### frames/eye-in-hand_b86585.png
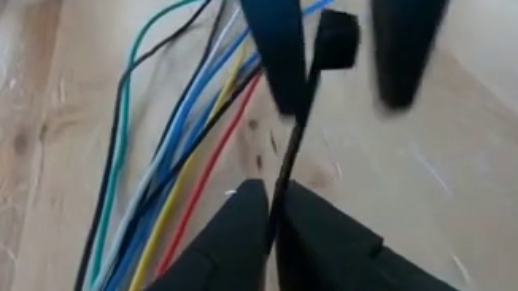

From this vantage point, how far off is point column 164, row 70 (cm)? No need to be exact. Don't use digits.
twenty-five centimetres
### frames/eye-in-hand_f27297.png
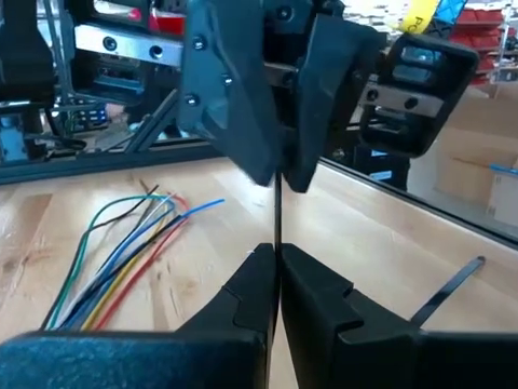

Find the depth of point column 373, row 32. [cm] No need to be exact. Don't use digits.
fourteen centimetres
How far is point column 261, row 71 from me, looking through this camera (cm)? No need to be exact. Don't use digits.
twelve centimetres
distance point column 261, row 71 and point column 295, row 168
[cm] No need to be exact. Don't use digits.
four centimetres
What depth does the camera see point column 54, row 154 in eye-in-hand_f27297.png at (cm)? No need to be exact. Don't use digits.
forty-four centimetres
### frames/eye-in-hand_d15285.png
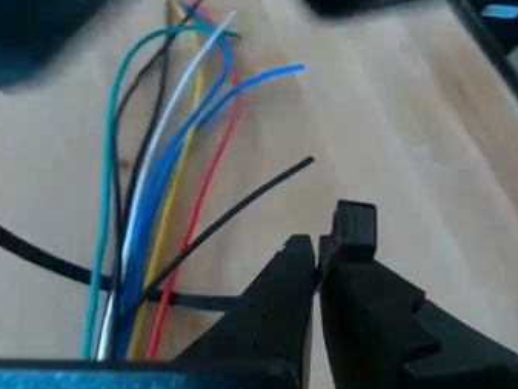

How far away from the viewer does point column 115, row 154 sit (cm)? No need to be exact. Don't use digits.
nineteen centimetres
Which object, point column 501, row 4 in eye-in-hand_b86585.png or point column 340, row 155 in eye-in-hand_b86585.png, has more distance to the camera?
point column 501, row 4 in eye-in-hand_b86585.png
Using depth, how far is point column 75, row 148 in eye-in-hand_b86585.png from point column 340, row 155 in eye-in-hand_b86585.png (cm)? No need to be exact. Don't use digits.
eleven centimetres
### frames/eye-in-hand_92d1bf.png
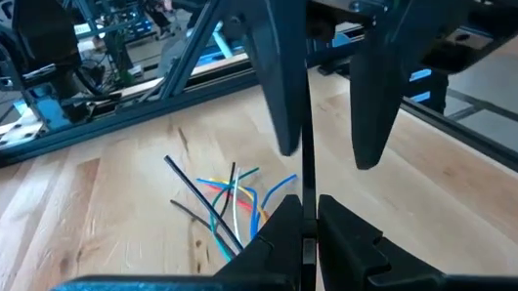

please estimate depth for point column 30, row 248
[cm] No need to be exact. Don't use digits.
twenty-seven centimetres
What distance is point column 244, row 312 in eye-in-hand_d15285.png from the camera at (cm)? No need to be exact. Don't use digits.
seven centimetres
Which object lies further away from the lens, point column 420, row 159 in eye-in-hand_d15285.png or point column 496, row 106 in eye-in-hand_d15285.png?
point column 496, row 106 in eye-in-hand_d15285.png
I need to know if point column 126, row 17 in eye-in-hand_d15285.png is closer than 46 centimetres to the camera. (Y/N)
Y
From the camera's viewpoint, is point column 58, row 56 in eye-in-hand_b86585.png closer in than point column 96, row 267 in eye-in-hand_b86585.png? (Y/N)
N
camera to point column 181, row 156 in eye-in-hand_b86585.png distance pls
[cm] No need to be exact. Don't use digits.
twenty centimetres
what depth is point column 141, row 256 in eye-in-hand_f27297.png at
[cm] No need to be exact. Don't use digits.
twenty-four centimetres
